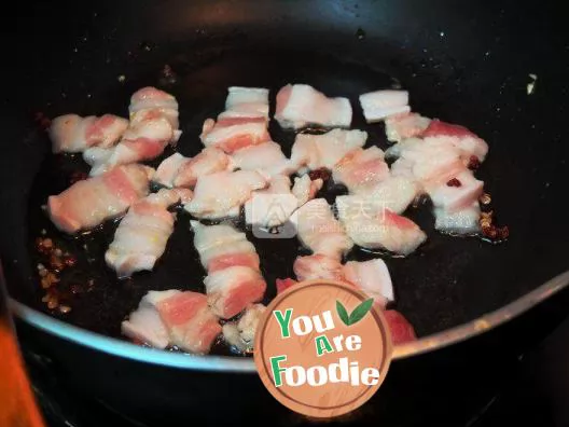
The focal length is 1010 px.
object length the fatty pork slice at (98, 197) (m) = 0.047
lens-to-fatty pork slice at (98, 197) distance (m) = 0.427
